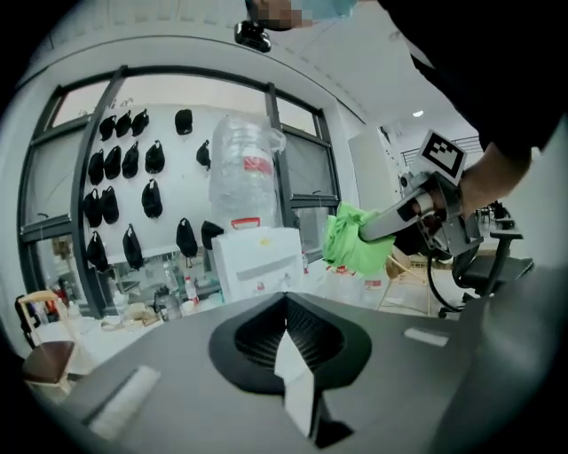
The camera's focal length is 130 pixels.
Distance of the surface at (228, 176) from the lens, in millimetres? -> ~428 mm
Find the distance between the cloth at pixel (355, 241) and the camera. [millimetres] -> ~158 mm
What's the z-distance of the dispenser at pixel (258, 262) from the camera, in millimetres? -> ~419 mm
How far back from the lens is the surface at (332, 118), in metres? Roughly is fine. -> ~1.58 m
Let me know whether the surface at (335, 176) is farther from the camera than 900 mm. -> yes
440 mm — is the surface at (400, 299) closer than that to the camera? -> no
